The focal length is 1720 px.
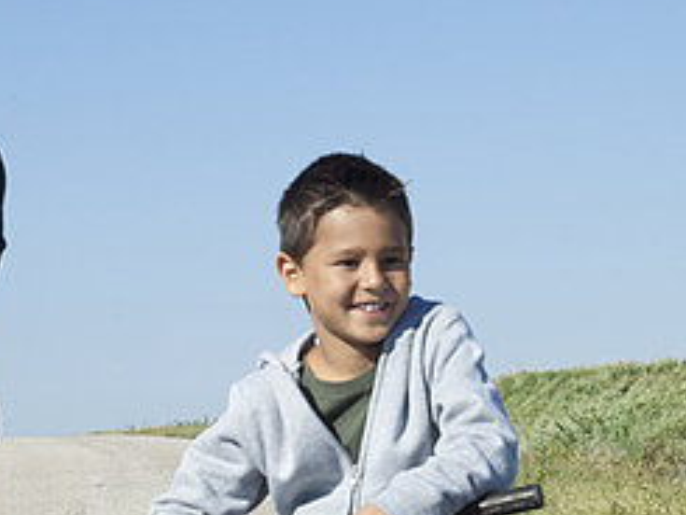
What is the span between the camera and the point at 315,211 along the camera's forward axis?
3550 mm

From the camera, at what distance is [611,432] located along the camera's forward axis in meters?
28.2

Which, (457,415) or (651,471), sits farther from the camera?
(651,471)

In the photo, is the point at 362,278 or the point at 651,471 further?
the point at 651,471

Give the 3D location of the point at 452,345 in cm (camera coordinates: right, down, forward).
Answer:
(22, 18, 353)

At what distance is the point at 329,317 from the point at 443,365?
10.5 inches

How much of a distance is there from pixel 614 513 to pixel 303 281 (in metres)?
9.65

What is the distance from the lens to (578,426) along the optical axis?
28895mm

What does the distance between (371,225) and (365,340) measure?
25 centimetres

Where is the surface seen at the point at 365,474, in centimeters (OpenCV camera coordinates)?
(5, 44, 350)

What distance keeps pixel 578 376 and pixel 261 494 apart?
31.8m

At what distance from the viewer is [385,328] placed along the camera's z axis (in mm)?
3564

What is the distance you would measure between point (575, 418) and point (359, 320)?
26.5 meters

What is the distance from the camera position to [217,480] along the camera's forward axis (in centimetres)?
358

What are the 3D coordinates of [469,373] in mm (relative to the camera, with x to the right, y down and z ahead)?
(254, 236, 3487)

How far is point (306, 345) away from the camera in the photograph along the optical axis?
3791 millimetres

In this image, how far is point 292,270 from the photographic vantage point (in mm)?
3652

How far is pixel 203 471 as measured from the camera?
3.59m

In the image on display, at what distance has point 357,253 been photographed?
11.6 feet

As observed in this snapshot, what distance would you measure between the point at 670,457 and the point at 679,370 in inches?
271
